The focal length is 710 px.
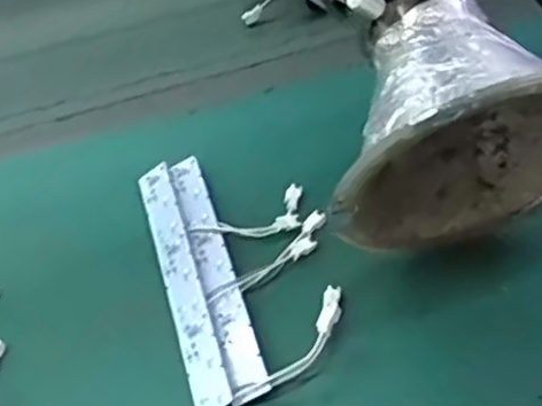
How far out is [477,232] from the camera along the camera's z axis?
1.527 feet

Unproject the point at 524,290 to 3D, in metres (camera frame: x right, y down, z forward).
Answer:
(0.160, 0.056, 0.435)

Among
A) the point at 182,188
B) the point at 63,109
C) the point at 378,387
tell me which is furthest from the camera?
the point at 63,109

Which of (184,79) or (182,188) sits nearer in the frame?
(182,188)

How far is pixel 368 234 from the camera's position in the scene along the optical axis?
0.424 metres

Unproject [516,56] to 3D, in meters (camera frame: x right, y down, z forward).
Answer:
(0.130, -0.078, 0.370)

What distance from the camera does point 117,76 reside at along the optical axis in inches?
24.48

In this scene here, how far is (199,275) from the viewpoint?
46.1 centimetres

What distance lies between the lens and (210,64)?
24.89 inches

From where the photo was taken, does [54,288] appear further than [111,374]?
Yes

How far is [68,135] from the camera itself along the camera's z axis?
0.572 m

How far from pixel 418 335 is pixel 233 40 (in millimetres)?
339

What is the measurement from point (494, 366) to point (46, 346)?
0.273 meters

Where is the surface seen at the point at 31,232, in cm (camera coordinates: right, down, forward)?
(-16.3, 2.1, 51.4)

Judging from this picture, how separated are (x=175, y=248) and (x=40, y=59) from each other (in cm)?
26.0

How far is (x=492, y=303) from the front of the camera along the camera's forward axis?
1.432ft

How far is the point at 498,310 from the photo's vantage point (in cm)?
43.1

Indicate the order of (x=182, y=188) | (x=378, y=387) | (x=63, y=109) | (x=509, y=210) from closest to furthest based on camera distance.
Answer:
1. (x=378, y=387)
2. (x=509, y=210)
3. (x=182, y=188)
4. (x=63, y=109)

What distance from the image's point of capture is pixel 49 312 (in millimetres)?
472

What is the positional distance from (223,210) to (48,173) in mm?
133

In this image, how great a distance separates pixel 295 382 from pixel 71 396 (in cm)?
13.1

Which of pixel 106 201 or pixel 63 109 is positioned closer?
pixel 106 201

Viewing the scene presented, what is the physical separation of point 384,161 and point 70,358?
0.234m
